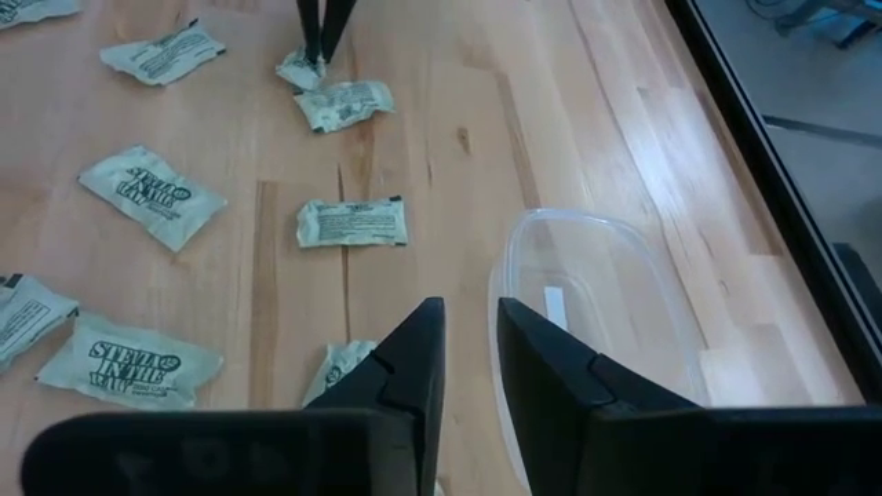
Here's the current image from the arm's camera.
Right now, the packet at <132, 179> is 197 millimetres from the gripper tips.
